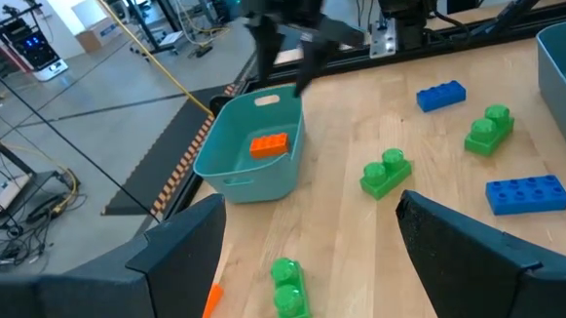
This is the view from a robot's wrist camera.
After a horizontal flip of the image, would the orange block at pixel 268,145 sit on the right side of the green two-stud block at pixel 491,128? yes
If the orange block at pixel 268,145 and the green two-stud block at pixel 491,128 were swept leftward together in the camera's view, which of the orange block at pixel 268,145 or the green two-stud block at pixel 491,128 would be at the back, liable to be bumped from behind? the green two-stud block
